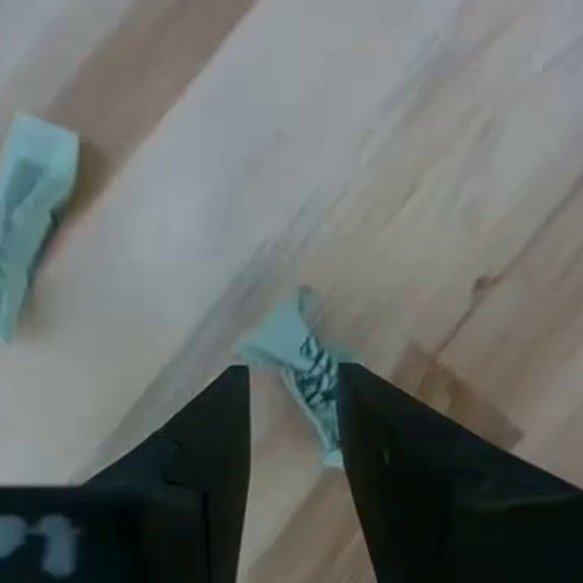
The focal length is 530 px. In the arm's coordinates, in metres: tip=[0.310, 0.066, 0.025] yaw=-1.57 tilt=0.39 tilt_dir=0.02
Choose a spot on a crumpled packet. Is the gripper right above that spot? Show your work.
Crumpled packet: at (295, 355)
Spot straight below the gripper: (290, 373)
Offset right in the picture ≈ 0.002 m
Offset up in the picture ≈ 0.005 m
Picture right, in the arm's axes = (cos(yaw), sin(yaw)) = (cos(-1.57), sin(-1.57)) = (0.001, -1.000)
Picture up, in the arm's axes = (-sin(yaw), cos(yaw)) = (1.000, 0.001)
Move = offset right * picture right + offset up * picture up = 0.002 * (0.001, -1.000) + 0.005 * (1.000, 0.001) = (0.005, -0.002) m
Goal = tip + move = (0.310, 0.066) + (0.005, -0.002) = (0.315, 0.064) m
Distance to move = sqrt(0.005^2 + (-0.002)^2) = 0.005 m
Lined up (within 0.02 m)? 0.005 < 0.02, so yes
